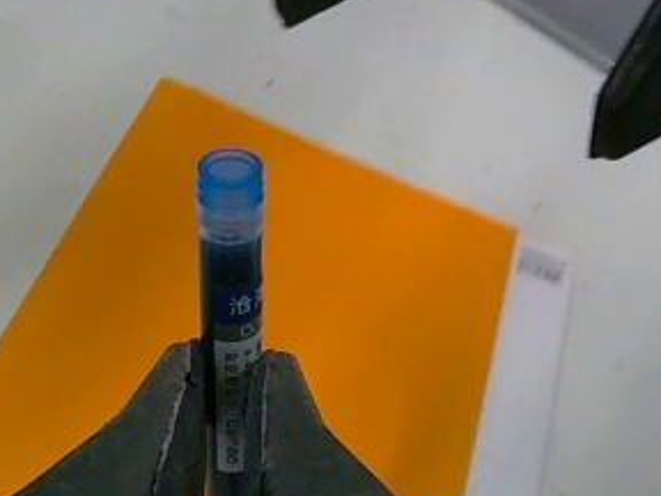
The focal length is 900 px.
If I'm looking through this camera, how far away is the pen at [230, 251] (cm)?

Roughly 12.5 cm.

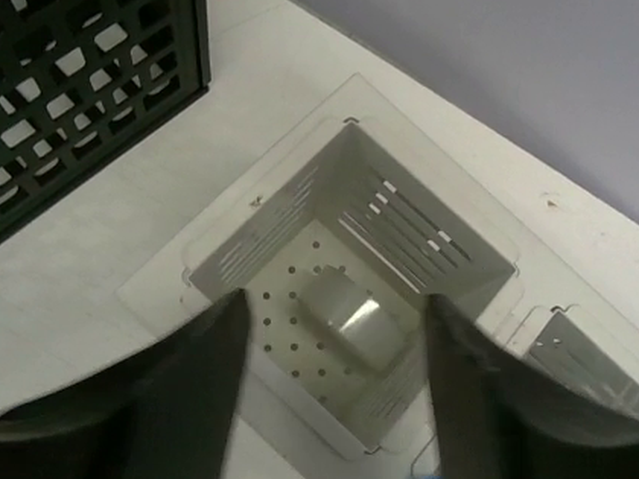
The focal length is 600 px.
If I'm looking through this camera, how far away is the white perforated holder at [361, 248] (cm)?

Roughly 28.1 cm.

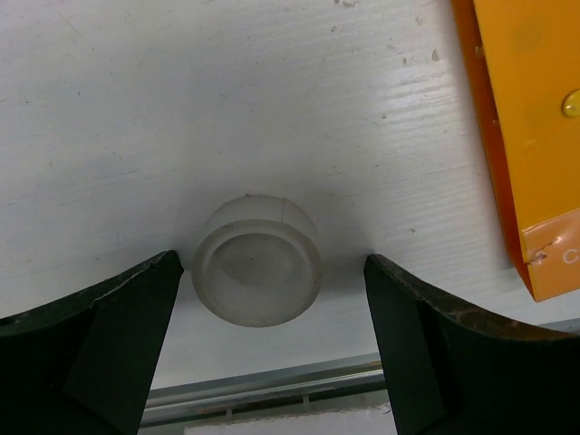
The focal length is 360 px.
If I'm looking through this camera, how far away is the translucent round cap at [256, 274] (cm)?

Roughly 15.4 cm.

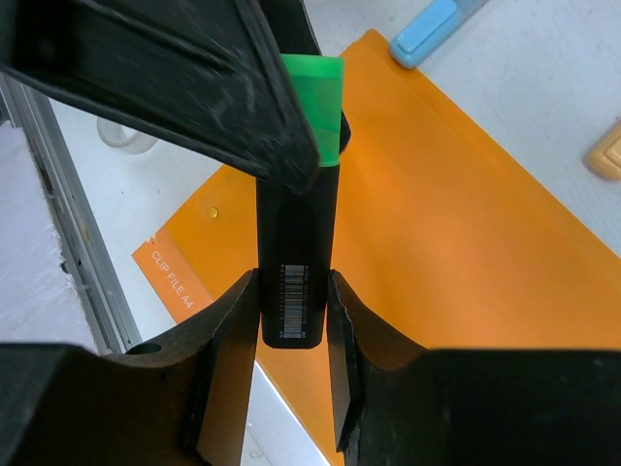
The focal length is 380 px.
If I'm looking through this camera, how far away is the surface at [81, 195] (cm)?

Roughly 35.6 cm.

